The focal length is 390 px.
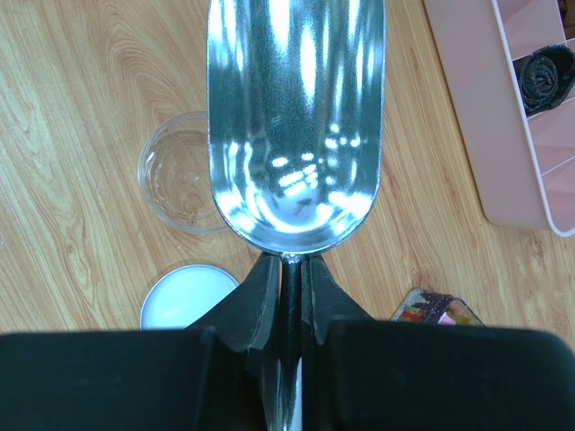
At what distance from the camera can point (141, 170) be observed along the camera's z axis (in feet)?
0.980

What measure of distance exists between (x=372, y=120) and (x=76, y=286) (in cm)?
26.0

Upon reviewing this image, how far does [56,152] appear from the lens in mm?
277

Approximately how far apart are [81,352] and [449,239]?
0.445 metres

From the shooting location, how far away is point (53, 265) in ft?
0.909

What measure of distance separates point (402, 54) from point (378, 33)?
328 mm

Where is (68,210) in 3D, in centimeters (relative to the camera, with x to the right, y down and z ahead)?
(-16.0, -0.4, 28.1)

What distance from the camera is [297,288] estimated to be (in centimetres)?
11.1

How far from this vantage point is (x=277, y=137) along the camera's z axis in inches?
4.42

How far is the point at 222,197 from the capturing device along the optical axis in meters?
0.115

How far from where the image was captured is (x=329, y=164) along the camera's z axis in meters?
0.115

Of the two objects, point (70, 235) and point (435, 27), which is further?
point (435, 27)

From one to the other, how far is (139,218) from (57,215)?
0.185ft

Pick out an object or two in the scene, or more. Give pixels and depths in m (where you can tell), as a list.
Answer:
- clear cup (171, 179)
- empty metal scoop (297, 116): 0.111 m

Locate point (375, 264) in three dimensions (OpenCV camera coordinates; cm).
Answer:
(8.9, 4.9, 39.0)

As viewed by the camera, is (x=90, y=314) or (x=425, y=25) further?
(x=425, y=25)

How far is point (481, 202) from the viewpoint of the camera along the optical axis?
0.448 metres

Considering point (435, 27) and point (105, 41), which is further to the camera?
point (435, 27)
